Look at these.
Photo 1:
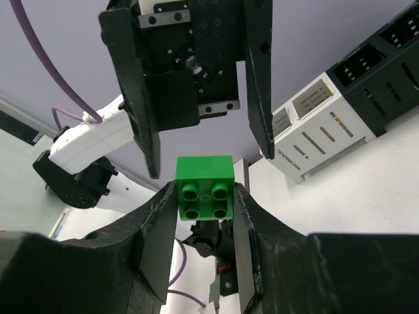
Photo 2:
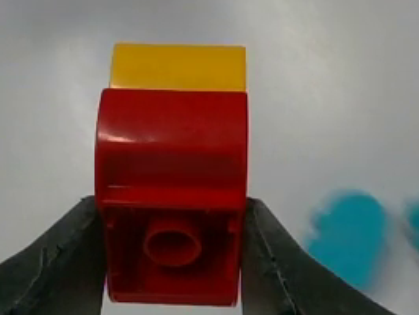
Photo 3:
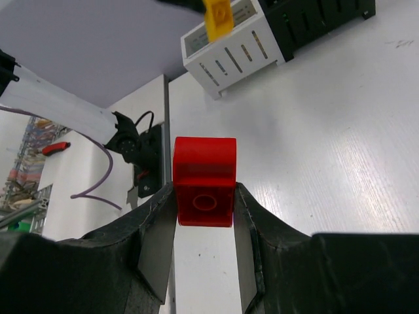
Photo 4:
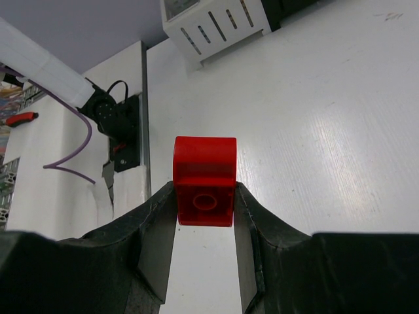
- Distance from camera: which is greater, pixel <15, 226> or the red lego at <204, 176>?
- pixel <15, 226>
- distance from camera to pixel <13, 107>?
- about 202 cm
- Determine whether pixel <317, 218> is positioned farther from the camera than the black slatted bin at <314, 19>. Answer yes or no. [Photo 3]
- no
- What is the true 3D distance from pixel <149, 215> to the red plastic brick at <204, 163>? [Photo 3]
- about 4 cm
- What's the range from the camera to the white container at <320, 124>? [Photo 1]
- about 49 cm
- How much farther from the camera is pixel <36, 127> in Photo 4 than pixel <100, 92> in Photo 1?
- 15 cm
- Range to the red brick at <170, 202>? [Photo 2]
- about 13 cm
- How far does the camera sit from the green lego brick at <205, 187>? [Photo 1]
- about 14 cm
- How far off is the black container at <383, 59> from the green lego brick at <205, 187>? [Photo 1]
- about 46 cm
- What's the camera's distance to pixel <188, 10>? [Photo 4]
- about 48 cm
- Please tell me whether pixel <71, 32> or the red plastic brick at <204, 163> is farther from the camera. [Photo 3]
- pixel <71, 32>
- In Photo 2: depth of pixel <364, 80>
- about 40 cm
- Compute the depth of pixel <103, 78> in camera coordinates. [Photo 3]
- about 80 cm
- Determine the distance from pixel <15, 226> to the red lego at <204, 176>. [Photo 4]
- about 83 cm
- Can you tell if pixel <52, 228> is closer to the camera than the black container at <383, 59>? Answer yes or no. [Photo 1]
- no
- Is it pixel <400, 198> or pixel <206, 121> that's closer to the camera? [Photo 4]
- pixel <400, 198>
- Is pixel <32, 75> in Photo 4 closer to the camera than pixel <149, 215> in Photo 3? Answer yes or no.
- no
